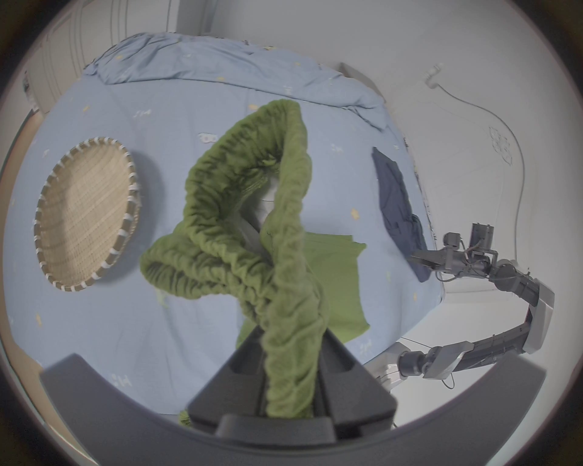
closer to camera (the spot at x=252, y=109 vs the spot at x=397, y=302): the spot at x=252, y=109
camera-to-spot at x=161, y=151 distance: 26 cm
the spot at x=347, y=102 distance from viewpoint: 57 cm
lens-to-spot at x=405, y=331 distance: 45 cm
direct distance the spot at x=405, y=331–the spot at x=252, y=109: 94 cm
depth at the spot at x=165, y=137: 27 cm
real distance the spot at x=347, y=102 to the spot at x=240, y=321: 91 cm
